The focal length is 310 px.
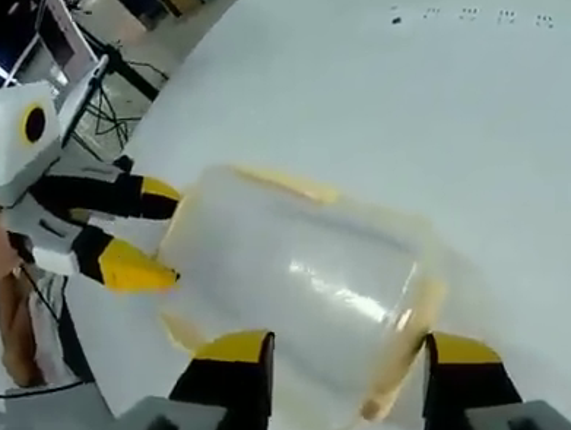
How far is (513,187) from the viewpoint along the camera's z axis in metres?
0.16

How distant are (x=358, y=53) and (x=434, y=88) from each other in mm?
111

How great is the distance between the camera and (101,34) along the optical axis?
12.799ft

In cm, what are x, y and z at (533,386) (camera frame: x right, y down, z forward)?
(13.2, 10.5, 11.2)

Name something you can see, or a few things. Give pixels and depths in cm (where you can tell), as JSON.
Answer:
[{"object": "yellow latch", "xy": [292, 185]}, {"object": "container", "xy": [297, 278]}, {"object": "stand", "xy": [133, 76], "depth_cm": 71.7}]

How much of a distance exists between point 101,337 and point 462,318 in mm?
447

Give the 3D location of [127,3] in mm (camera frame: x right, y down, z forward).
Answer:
(-3011, -3516, 3968)

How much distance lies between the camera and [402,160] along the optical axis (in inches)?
8.60

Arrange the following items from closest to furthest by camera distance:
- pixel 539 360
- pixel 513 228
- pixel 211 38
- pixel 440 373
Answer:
1. pixel 440 373
2. pixel 539 360
3. pixel 513 228
4. pixel 211 38

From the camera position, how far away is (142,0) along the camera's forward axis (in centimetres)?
406.3

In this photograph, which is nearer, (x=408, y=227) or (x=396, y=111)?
(x=408, y=227)

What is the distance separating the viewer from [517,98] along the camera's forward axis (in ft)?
0.58

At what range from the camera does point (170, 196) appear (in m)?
0.23

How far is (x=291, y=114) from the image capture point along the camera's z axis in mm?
311

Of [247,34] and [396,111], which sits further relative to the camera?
[247,34]

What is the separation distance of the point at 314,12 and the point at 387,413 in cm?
49.5

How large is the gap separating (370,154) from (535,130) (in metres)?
0.14

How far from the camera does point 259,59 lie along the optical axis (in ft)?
1.34
